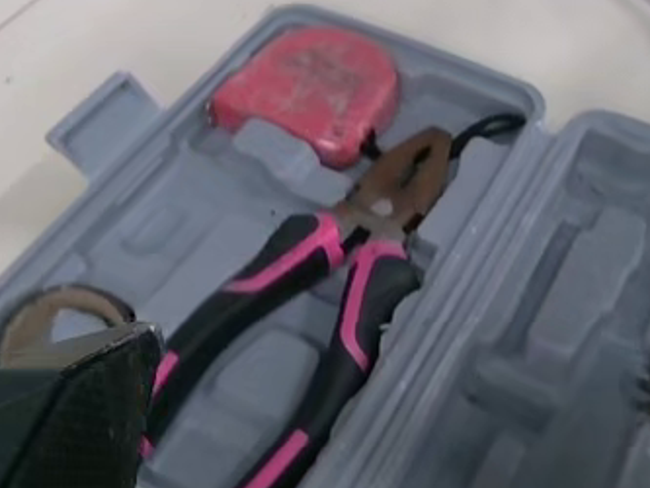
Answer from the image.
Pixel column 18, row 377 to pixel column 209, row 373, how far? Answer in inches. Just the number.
6

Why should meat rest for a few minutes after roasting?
Resting helps the meat hold on to its juices when it is cut.

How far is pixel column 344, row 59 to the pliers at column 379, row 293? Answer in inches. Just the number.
4

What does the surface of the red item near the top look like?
It looks worn, with greyish scuffs or dirt over the red.

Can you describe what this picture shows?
An open grey plastic case on a pale surface holds a worn pair of pliers with black and pink handles and a red tape measure, with a dark gripper part at the lower left.

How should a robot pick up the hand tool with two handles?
Grip it around one of its padded handles and lift it straight up out of the case.

